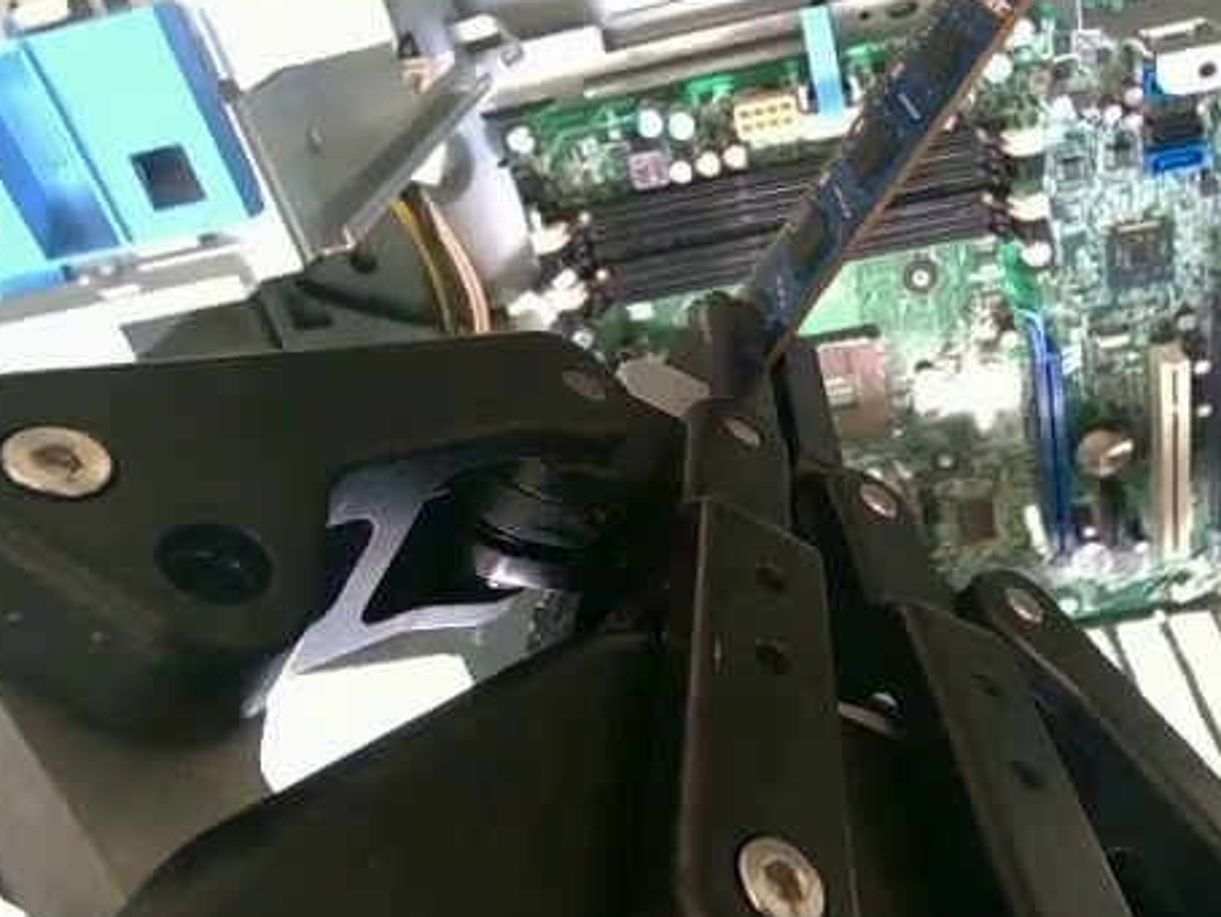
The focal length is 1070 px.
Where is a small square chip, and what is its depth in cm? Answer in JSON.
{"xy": [1138, 248], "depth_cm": 35.1}
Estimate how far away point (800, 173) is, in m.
0.336
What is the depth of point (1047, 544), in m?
0.413
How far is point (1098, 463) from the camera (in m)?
0.388
